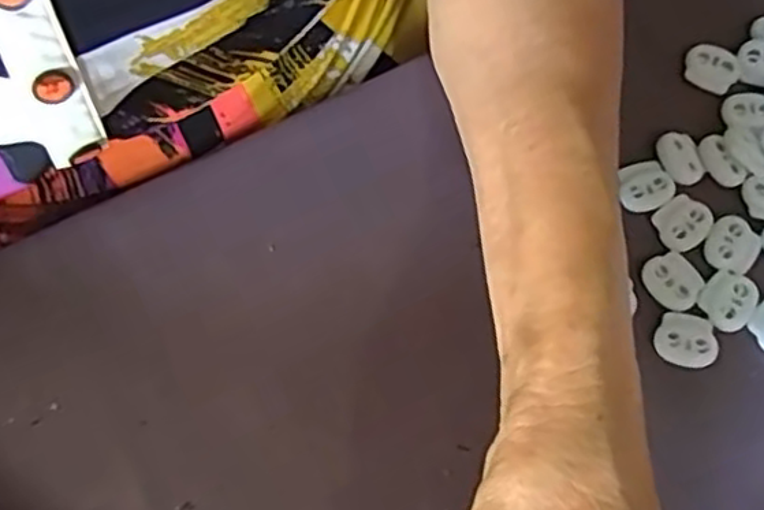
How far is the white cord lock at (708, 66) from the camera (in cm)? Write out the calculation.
Endpoints: (683, 70), (740, 70)
True span: about 2.3 cm
Apparent span = 740 - 683 = 57 px
Focal length: about 830 px
Depth = focal length * true span / apparent span = 830 * 2.3 / 57 = 33.5 cm
